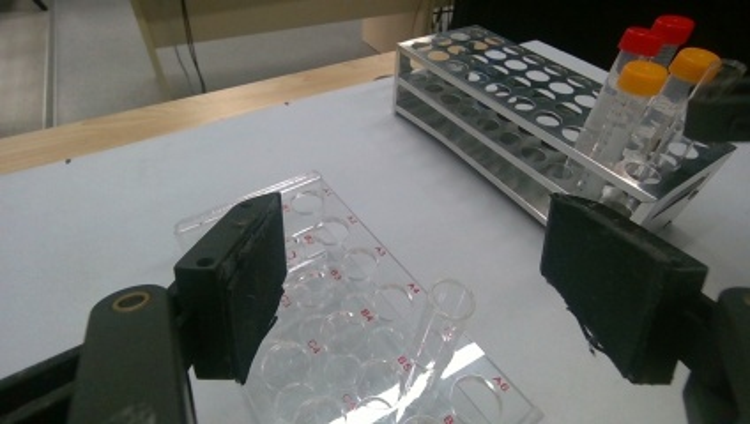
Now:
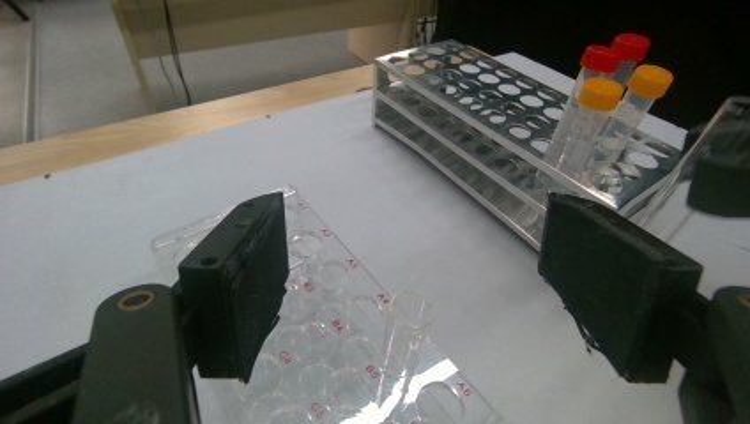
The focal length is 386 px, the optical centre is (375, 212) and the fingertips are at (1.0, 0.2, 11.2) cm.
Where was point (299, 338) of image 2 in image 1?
[326, 327]
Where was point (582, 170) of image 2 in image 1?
[617, 159]
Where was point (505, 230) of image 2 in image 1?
[531, 221]
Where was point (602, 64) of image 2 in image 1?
[643, 47]
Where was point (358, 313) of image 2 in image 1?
[383, 304]
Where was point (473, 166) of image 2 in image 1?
[498, 155]
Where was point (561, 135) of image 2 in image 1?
[595, 122]
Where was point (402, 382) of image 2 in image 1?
[434, 375]
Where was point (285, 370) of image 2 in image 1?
[313, 359]
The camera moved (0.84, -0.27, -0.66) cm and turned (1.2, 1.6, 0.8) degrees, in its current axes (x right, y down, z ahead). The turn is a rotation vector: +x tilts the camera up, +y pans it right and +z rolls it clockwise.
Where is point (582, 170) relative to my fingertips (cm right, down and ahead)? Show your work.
Same point in image 1: (617, 159)
Lens distortion: small
Without the rotation = (617, 159) rotated by (-1.2, -1.6, -0.8) degrees = (601, 165)
Parallax in x = 601 - 582 = 19 px
Pixels from centre = 601 - 375 = 226 px
Depth = (focal length * move right - pixels from centre * move ahead) / parallax = (386 * 0.84 - 226 * (-0.66)) / 19 = (324.24 - (-149.16)) / 19 = 473.4 / 19 = 24.9 cm
Right of the camera = (x - centre x) * depth / focal length = (582 - 375) * 24.9 / 386 = 13.4 cm
Down from the camera = (y - centre y) * depth / focal length = (170 - 212) * 24.9 / 386 = -2.7 cm
Offset = (right, down, depth) - fingertips = (13.4, -2.7, 24.9) - (1.0, 0.2, 11.2) = (12.4, -2.9, 13.7) cm
Between the fingers? no
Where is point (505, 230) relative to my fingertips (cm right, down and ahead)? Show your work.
Same point in image 1: (531, 221)
Lens distortion: small
Without the rotation = (531, 221) rotated by (-1.2, -1.6, -0.8) degrees = (519, 227)
Parallax in x = 519 - 505 = 14 px
Pixels from centre = 519 - 375 = 144 px
Depth = (focal length * move right - pixels from centre * move ahead) / parallax = (386 * 0.84 - 144 * (-0.66)) / 14 = (324.24 - (-95.04)) / 14 = 419.28 / 14 = 29.9 cm
Right of the camera = (x - centre x) * depth / focal length = (505 - 375) * 29.9 / 386 = 10.1 cm
Down from the camera = (y - centre y) * depth / focal length = (230 - 212) * 29.9 / 386 = 1.4 cm
Offset = (right, down, depth) - fingertips = (10.1, 1.4, 29.9) - (1.0, 0.2, 11.2) = (9.1, 1.2, 18.7) cm
Between the fingers? no
